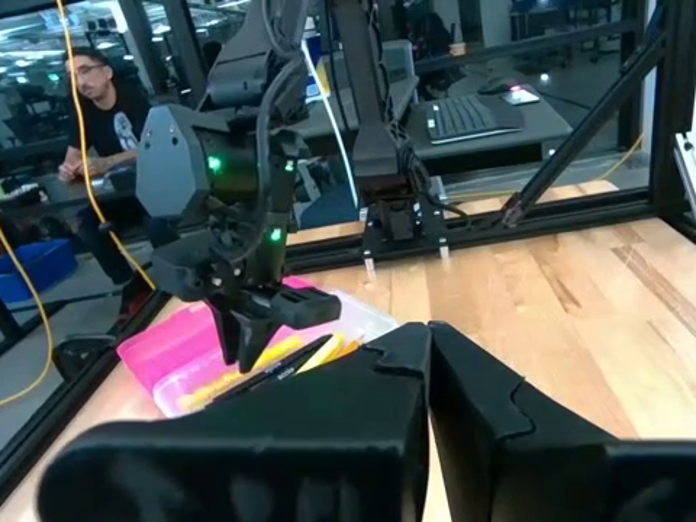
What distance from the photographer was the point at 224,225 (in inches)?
13.59

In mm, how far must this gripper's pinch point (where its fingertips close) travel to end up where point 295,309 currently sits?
281

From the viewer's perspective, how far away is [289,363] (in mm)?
484

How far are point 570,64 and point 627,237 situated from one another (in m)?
3.061

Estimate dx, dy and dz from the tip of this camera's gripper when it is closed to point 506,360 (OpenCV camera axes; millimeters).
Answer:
(131, 73, 323)

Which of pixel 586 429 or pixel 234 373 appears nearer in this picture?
pixel 586 429

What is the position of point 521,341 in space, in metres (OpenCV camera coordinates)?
(0.170, 0.079, 0.449)

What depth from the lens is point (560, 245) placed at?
597mm

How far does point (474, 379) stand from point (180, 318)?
22.35 inches

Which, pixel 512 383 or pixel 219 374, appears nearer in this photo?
pixel 512 383

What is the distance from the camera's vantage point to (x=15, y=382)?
2186 mm

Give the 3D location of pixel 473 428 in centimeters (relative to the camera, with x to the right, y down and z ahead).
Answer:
(1.9, 2.5, 7.0)

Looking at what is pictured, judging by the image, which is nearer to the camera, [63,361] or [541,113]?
[63,361]

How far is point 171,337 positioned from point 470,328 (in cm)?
34.6

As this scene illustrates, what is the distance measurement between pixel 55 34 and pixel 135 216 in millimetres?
2196

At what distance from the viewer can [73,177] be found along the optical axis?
6.571 feet

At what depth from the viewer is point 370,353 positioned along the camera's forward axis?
83mm

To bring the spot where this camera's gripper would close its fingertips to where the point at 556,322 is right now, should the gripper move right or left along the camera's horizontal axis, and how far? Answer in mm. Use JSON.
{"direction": "right", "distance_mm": 194}

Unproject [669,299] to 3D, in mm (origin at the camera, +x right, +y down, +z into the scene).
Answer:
(327, 39, 452)

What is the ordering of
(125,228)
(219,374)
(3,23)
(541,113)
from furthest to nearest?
1. (3,23)
2. (125,228)
3. (541,113)
4. (219,374)

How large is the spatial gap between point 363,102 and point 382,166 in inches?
3.32

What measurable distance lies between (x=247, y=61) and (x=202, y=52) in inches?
30.48

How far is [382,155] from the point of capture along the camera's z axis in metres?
0.602

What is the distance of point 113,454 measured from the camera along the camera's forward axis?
0.036 m

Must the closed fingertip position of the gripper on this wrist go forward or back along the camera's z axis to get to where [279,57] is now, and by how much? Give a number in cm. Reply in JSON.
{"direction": "forward", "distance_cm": 22.6}

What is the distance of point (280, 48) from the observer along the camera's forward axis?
0.331m

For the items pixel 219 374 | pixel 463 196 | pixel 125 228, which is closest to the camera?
pixel 219 374
